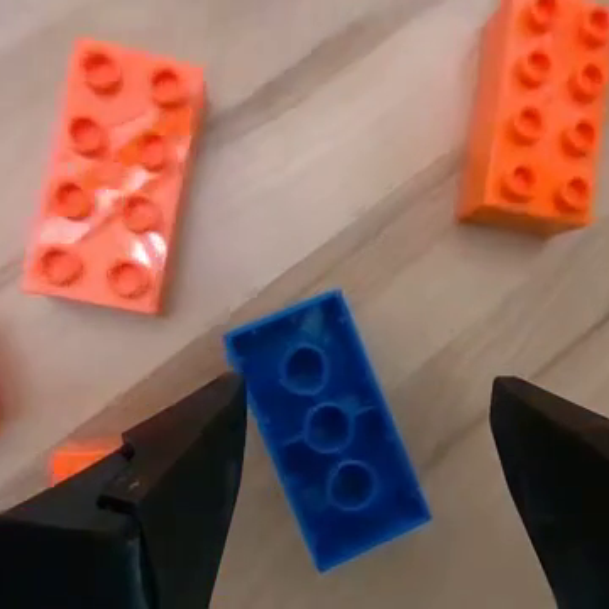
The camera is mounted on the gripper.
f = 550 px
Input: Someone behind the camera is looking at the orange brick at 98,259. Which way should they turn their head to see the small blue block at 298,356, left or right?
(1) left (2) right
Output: (2) right
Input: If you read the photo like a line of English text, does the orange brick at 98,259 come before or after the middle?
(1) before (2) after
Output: (1) before
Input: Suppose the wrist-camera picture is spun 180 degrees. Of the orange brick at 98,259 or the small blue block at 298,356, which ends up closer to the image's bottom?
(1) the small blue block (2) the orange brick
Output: (2) the orange brick
